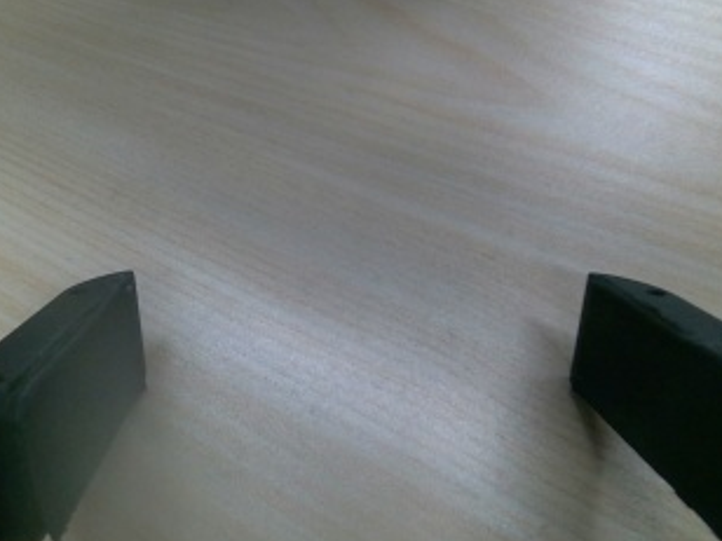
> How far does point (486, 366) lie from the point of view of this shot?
107 millimetres
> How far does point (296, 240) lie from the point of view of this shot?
116 millimetres
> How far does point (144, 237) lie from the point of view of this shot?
113 millimetres
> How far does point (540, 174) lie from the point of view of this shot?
131 millimetres
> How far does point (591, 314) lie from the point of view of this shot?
88 millimetres
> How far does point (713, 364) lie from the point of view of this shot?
66 millimetres
